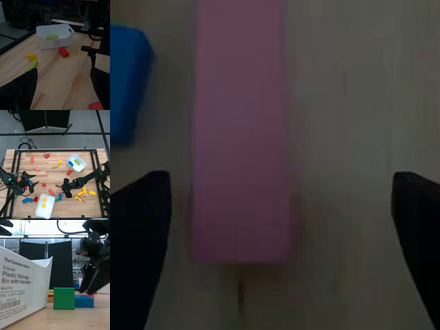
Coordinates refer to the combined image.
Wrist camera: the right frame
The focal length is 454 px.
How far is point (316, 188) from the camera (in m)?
0.121
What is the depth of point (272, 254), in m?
0.104
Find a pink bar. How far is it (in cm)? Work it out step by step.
Position in the image: (241, 117)
Edge pixels: (193, 118), (287, 118)
Size in the image = 287 - 193 = 94 px
True size ≈ 2.3 cm
Distance from the camera = focal length · true size / size in the image = 454 · 2.3 / 94 = 11.1 cm
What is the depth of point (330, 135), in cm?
12.4
